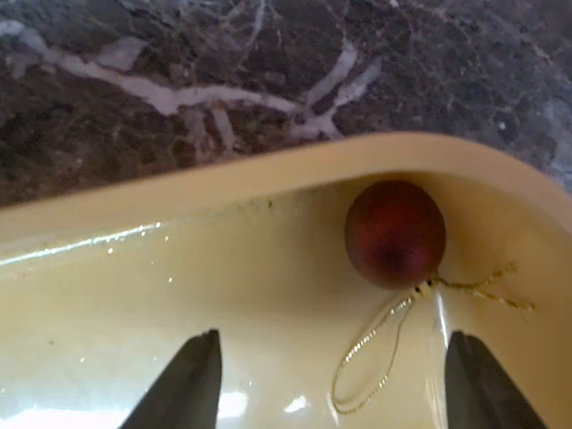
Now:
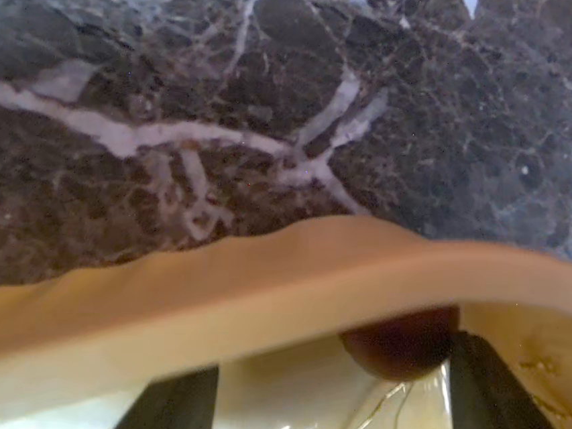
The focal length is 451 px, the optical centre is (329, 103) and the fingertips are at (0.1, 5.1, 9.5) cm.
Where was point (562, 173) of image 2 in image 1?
[536, 129]
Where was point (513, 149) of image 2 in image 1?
[492, 108]
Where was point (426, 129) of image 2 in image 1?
[414, 90]
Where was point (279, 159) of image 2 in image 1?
[291, 116]
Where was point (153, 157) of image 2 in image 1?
[190, 114]
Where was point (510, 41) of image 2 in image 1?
[486, 15]
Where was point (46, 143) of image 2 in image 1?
[107, 103]
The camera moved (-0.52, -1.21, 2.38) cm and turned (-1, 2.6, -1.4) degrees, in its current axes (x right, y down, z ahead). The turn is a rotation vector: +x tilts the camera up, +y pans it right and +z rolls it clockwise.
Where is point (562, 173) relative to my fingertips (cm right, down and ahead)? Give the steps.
Same point in image 1: (536, 129)
Lens distortion: small
Without the rotation = (536, 129) rotated by (1, -2.6, 1.4) degrees = (511, 125)
Shift in x = 511 - 562 = -51 px
Pixels from centre = 511 - 329 = 182 px
Depth = (focal length * move right - pixels from centre * move ahead) / shift = (451 * (-0.52) - 182 * 2.38) / (-51) = (-234.52 - 433.16) / (-51) = -667.68 / (-51) = 13.1 cm
Right of the camera = (x - centre x) * depth / focal length = (562 - 329) * 13.1 / 451 = 6.8 cm
Down from the camera = (y - centre y) * depth / focal length = (173 - 103) * 13.1 / 451 = 2.0 cm
From the fingertips = (right, down, depth) - fingertips = (6.8, 2.0, 13.1) - (0.1, 5.1, 9.5) = (6.7, -3.1, 3.6) cm
Would the fingertips close on that exact spot? no
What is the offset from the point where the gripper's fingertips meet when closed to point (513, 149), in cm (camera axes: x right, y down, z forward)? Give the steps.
Same point in image 1: (492, 108)
Lens distortion: small
Without the rotation = (492, 108) rotated by (1, -2.6, 1.4) degrees = (469, 104)
Shift in y = 104 - 149 = -45 px
Pixels from centre = 104 - 103 = 1 px
Depth = (focal length * move down - pixels from centre * move ahead) / shift = (451 * (-1.21) - 1 * 2.38) / (-45) = (-545.71 - 2.38) / (-45) = -548.09 / (-45) = 12.2 cm
Right of the camera = (x - centre x) * depth / focal length = (513 - 329) * 12.2 / 451 = 5.0 cm
Down from the camera = (y - centre y) * depth / focal length = (149 - 103) * 12.2 / 451 = 1.2 cm
From the fingertips = (right, down, depth) - fingertips = (5.0, 1.2, 12.2) - (0.1, 5.1, 9.5) = (4.9, -3.9, 2.7) cm
Would the fingertips close on that exact spot? no
